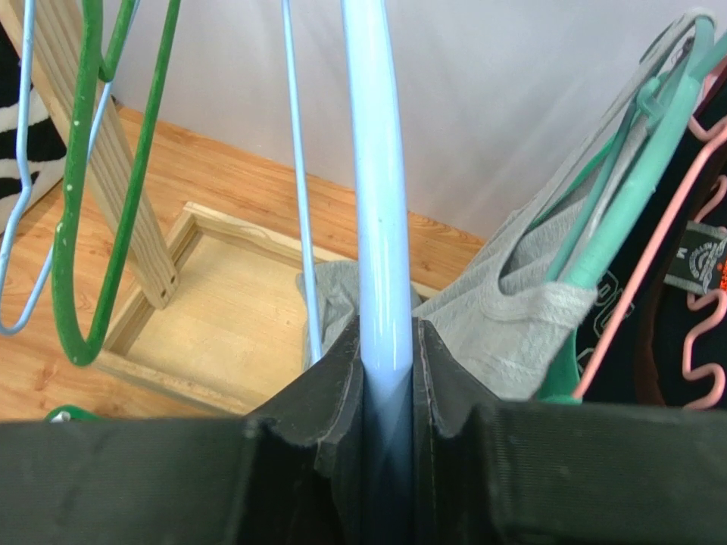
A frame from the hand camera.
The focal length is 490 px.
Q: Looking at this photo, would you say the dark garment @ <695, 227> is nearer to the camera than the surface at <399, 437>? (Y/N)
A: N
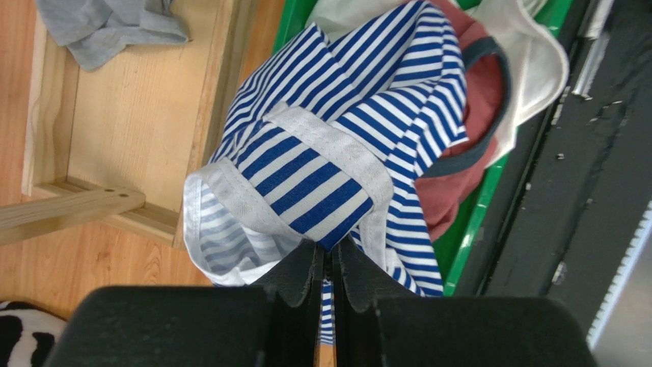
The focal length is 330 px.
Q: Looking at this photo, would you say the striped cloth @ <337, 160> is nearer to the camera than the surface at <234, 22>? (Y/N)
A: Y
